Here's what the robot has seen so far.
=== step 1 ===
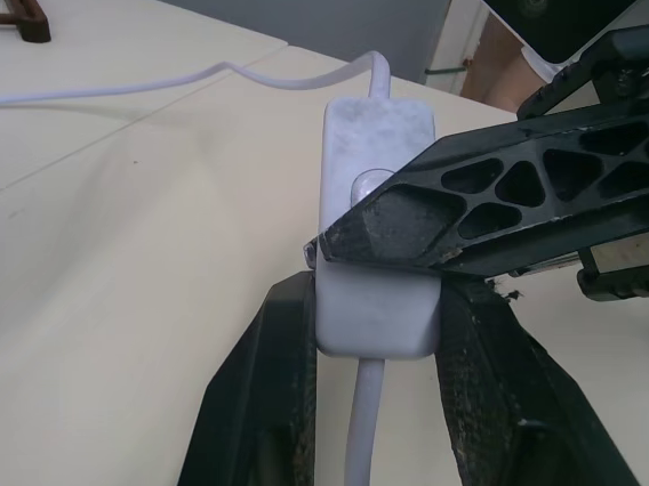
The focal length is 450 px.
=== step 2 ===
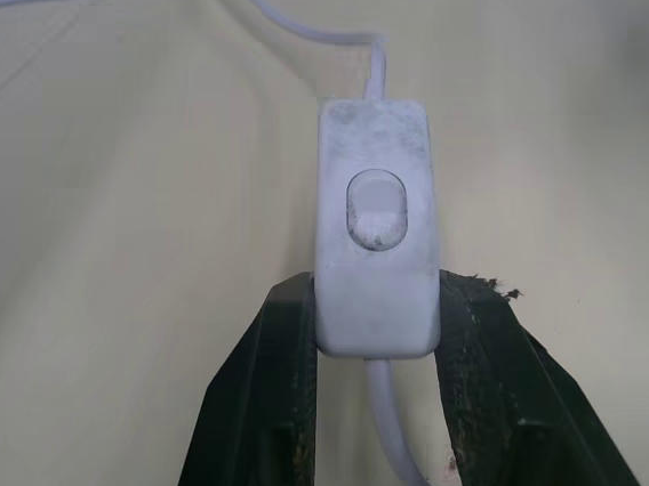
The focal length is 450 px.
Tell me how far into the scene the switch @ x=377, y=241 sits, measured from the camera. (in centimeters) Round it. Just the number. 8
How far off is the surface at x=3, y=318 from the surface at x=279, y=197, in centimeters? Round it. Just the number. 10
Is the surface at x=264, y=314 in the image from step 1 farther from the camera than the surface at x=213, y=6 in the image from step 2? no
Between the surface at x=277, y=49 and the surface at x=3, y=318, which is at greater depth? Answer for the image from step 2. surface at x=277, y=49
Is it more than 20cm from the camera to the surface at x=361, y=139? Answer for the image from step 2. no
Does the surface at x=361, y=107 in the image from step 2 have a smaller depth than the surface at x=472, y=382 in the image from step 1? no
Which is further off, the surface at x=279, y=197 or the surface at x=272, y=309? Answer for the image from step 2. surface at x=279, y=197
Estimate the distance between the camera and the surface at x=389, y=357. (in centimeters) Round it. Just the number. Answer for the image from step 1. 8
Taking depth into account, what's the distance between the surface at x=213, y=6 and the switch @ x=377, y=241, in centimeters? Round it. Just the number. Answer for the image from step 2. 23
